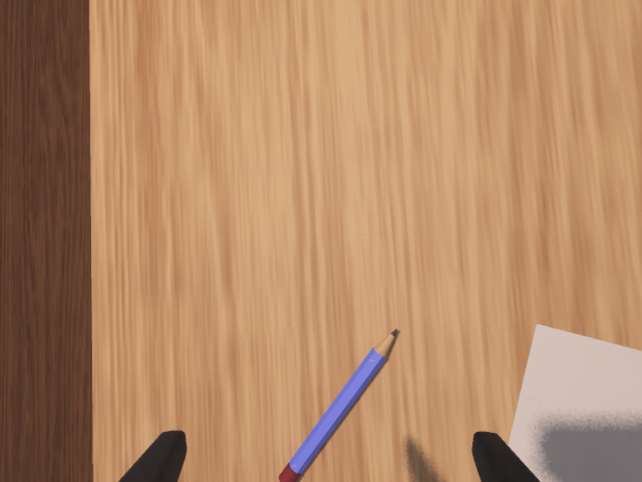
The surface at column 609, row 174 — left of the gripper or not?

no

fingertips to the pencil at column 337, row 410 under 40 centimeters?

yes

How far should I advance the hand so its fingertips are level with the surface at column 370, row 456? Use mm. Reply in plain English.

In the gripper's forward direction, the gap from the tips to the surface at column 370, row 456 measures 130 millimeters.

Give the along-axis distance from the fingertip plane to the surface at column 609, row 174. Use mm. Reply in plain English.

Along the tool axis, the surface at column 609, row 174 sits beyond the tool tip by 170 millimeters.

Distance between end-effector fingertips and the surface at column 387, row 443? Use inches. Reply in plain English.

The gap between the jaw tips and the surface at column 387, row 443 is about 7.3 inches.

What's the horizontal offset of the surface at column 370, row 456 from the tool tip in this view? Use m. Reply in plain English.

Taken left-right from the claw, the surface at column 370, row 456 is located 0.026 meters right.

